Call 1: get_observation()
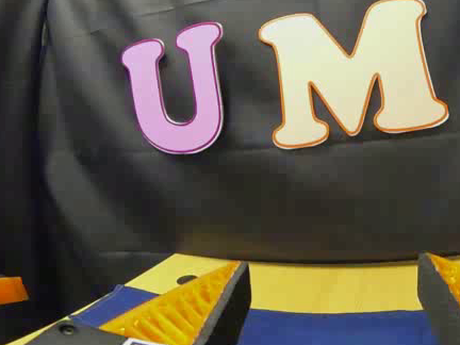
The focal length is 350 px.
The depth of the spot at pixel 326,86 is 593 mm.
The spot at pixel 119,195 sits 847 mm from the camera.
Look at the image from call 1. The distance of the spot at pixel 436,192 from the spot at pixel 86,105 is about 836 mm.
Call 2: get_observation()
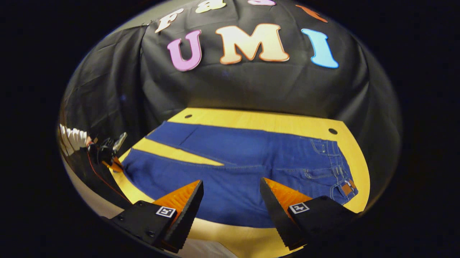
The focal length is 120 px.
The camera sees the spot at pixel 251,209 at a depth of 194 mm.
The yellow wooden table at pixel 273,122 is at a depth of 494 mm.
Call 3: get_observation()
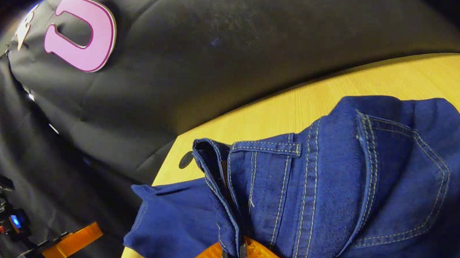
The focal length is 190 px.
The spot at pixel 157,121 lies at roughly 502 mm from the camera.
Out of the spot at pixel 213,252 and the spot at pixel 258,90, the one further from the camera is the spot at pixel 258,90.
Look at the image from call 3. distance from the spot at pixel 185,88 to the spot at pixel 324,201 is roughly 385 mm
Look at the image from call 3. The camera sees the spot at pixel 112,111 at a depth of 484 mm.
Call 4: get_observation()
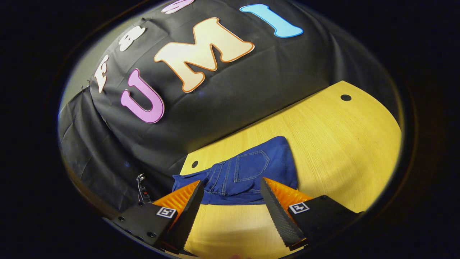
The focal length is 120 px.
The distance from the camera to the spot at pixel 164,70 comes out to 396 mm.
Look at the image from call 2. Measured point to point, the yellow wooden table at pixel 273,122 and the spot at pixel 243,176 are 327 mm apart.
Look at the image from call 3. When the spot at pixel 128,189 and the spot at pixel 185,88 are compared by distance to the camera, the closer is the spot at pixel 185,88.
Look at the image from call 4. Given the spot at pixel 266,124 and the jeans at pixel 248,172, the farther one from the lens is the spot at pixel 266,124.
